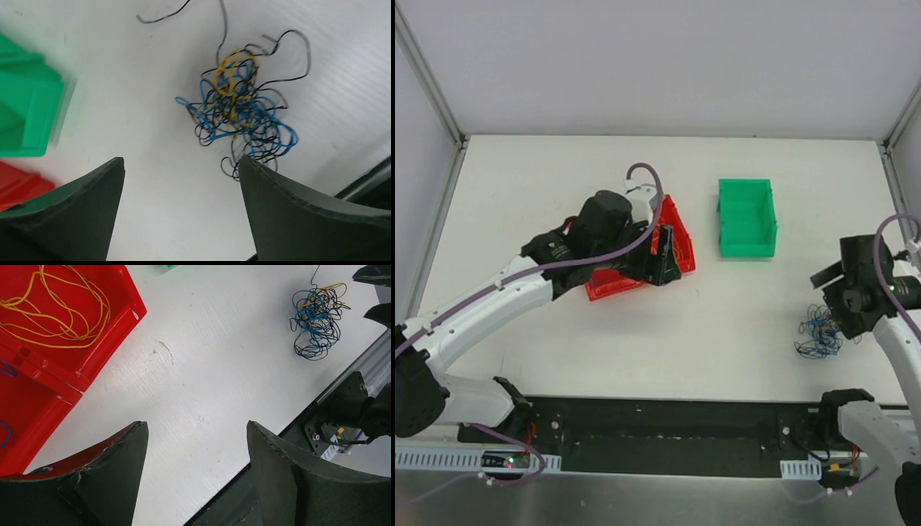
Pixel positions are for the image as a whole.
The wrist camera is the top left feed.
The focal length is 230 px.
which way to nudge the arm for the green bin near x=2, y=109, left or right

Left!

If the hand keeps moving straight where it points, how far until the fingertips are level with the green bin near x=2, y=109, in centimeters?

15 centimeters along the approach axis.

